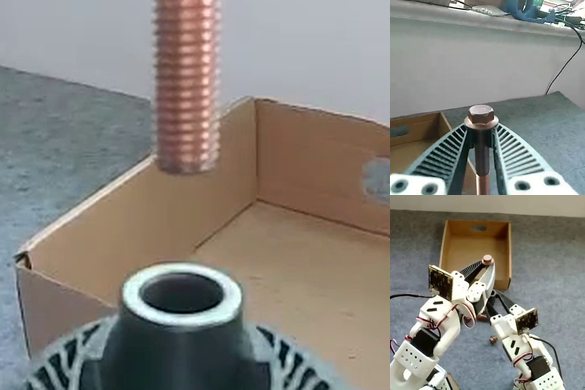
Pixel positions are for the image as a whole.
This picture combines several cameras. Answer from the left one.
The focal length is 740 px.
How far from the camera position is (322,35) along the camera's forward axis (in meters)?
0.51

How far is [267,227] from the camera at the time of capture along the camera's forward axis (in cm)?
42.3

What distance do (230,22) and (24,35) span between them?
222 mm

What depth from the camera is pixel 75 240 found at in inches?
12.68

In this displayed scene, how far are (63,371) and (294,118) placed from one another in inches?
12.47

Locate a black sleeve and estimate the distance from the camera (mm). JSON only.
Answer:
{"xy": [179, 376], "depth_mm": 112}

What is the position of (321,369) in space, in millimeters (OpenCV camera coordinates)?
(19, 27, 112)

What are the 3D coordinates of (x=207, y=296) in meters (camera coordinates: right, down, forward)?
(0.002, 0.017, 0.123)

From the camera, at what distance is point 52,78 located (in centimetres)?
67.2

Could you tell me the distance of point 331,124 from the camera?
404 mm

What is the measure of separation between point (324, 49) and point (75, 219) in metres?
0.27

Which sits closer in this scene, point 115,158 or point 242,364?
point 242,364

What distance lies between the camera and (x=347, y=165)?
16.08 inches

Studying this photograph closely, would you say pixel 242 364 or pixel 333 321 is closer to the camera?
pixel 242 364

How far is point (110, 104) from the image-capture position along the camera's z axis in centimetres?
60.5

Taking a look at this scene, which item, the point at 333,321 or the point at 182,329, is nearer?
the point at 182,329

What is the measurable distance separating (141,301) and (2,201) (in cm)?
37.0

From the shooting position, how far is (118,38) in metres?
0.62
